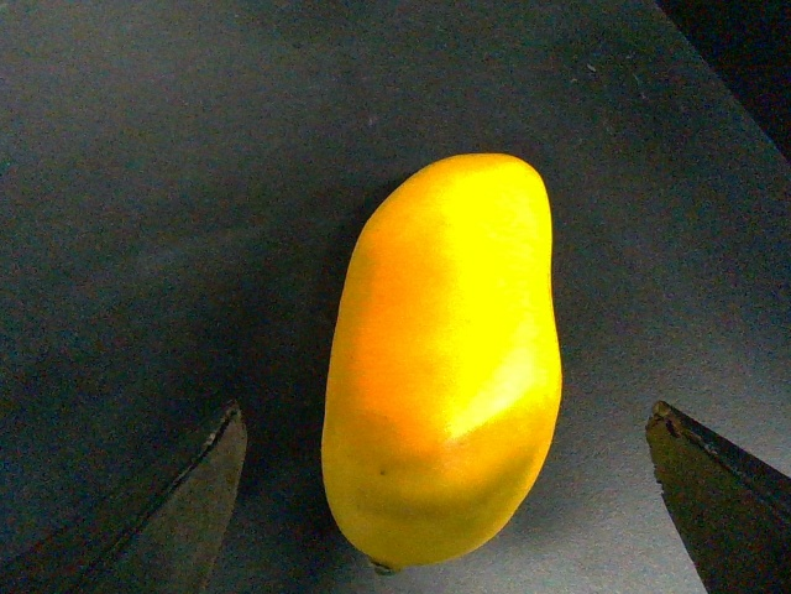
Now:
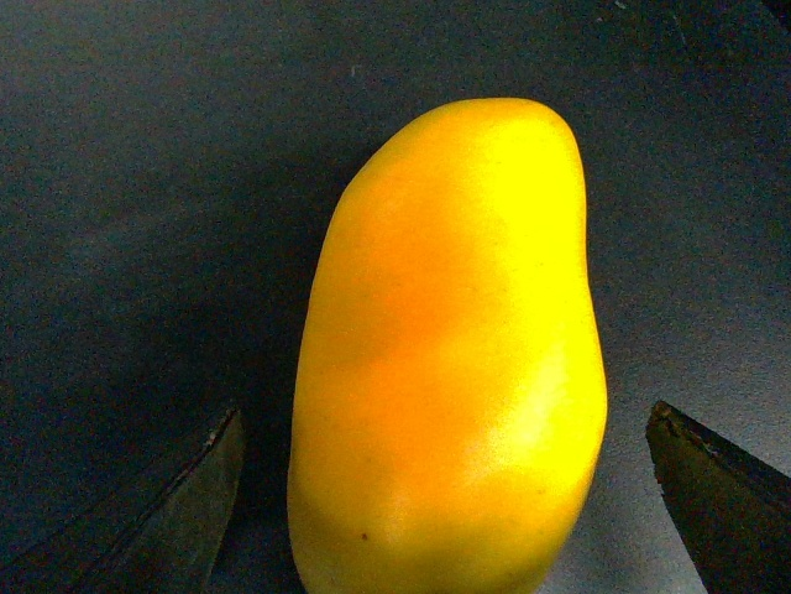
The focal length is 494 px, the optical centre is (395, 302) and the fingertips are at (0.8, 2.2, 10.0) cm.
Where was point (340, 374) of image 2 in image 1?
[362, 363]
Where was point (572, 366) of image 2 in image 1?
[537, 357]
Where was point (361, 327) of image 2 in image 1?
[377, 329]
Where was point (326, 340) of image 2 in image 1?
[351, 339]
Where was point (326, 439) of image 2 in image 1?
[351, 408]
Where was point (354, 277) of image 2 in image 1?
[372, 292]
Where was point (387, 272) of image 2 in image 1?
[397, 289]
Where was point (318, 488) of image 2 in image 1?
[346, 441]
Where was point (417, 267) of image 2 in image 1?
[419, 285]
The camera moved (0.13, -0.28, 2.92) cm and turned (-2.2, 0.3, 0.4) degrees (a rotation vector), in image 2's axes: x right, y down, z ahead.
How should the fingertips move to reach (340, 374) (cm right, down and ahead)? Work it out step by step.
In image 1: (362, 363)
Lens distortion: small
Without the rotation = (362, 363) rotated by (2.2, -0.3, -0.4) degrees = (360, 344)
Shift in y = 344 - 374 = -30 px
Pixels from centre = 344 - 302 = 42 px
Depth = (focal length × move down - pixels from centre × move ahead) / shift = (494 × (-0.28) - 42 × 2.92) / (-30) = (-138.32 - 122.64) / (-30) = -260.96 / (-30) = 8.7 cm
Right of the camera = (x - centre x) × depth / focal length = (340 - 395) × 8.7 / 494 = -1.0 cm
Down from the camera = (y - centre y) × depth / focal length = (374 - 302) × 8.7 / 494 = 1.3 cm
From the fingertips = (right, down, depth) - fingertips = (-1.0, 1.3, 8.7) - (0.8, 2.2, 10.0) = (-1.8, -0.9, -1.3) cm
Would closing now pinch that exact spot? maybe
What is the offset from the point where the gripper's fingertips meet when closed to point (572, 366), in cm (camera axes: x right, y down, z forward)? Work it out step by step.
In image 1: (537, 357)
Lens distortion: small
Without the rotation = (537, 357) rotated by (2.2, -0.3, -0.4) degrees = (534, 337)
Shift in x = 534 - 572 = -38 px
Pixels from centre = 534 - 395 = 139 px
Depth = (focal length × move right - pixels from centre × move ahead) / shift = (494 × 0.13 - 139 × 2.92) / (-38) = (64.22 - 405.88) / (-38) = -341.66 / (-38) = 9.0 cm
Right of the camera = (x - centre x) × depth / focal length = (572 - 395) × 9.0 / 494 = 3.2 cm
Down from the camera = (y - centre y) × depth / focal length = (366 - 302) × 9.0 / 494 = 1.2 cm
From the fingertips = (right, down, depth) - fingertips = (3.2, 1.2, 9.0) - (0.8, 2.2, 10.0) = (2.4, -1.0, -1.0) cm
Would closing now pinch that exact spot? maybe
